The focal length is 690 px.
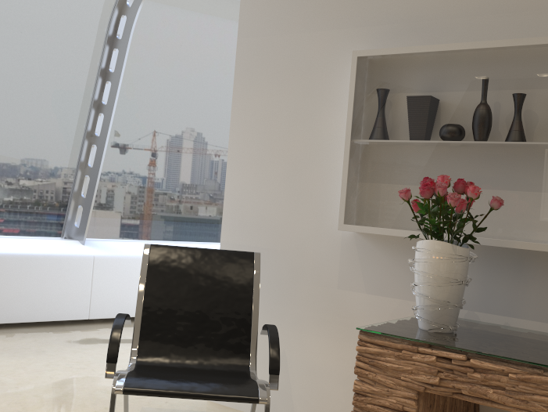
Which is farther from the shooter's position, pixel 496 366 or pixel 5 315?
pixel 5 315

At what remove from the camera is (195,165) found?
720cm

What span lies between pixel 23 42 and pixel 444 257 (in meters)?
4.23

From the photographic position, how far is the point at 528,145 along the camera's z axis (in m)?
3.07

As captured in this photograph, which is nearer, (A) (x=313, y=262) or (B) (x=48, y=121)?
(A) (x=313, y=262)

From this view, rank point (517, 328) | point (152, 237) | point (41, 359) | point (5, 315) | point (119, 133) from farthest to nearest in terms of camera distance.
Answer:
point (152, 237) > point (119, 133) > point (5, 315) > point (41, 359) > point (517, 328)

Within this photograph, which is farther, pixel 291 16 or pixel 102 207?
pixel 102 207

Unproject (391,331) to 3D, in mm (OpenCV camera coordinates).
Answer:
(465, 499, 2797)

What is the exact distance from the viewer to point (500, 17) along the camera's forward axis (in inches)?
131

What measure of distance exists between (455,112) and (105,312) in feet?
13.4

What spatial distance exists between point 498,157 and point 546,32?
0.63m

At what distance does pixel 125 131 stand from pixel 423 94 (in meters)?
3.84

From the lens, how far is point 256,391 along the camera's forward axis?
9.52ft

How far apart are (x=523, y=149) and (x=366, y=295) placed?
1097 mm

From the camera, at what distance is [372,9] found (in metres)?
3.71

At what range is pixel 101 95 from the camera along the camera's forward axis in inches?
244

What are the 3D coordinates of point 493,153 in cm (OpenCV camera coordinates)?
(98, -23, 315)

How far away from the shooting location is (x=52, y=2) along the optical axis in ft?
18.6

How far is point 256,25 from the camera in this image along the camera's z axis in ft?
13.6

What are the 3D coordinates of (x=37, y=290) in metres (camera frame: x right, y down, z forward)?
(-2.01, 0.72, 5.82)

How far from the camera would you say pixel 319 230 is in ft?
12.6

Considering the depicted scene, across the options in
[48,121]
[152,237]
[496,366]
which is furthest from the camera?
[152,237]

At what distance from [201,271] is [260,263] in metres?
0.52
